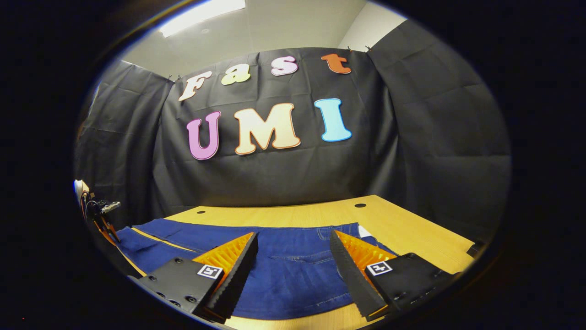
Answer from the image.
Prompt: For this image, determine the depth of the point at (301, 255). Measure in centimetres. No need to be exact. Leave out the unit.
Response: 26

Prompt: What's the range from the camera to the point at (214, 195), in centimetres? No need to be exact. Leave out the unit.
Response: 90

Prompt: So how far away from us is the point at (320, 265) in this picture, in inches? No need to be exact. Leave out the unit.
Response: 9

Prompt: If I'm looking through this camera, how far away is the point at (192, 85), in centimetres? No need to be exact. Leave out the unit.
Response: 87

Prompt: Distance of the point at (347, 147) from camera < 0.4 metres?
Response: No

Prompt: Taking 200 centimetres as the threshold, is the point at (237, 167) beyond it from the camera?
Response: No

